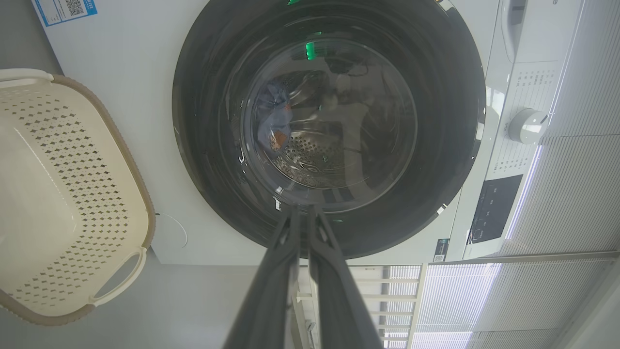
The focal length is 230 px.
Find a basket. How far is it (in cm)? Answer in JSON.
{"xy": [63, 194], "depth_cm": 36.7}
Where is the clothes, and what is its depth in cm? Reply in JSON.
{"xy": [273, 121], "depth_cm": 42.8}
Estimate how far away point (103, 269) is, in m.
0.34
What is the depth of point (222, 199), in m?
0.39
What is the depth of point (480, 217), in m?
0.42
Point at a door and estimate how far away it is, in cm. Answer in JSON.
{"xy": [203, 121], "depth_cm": 34.6}
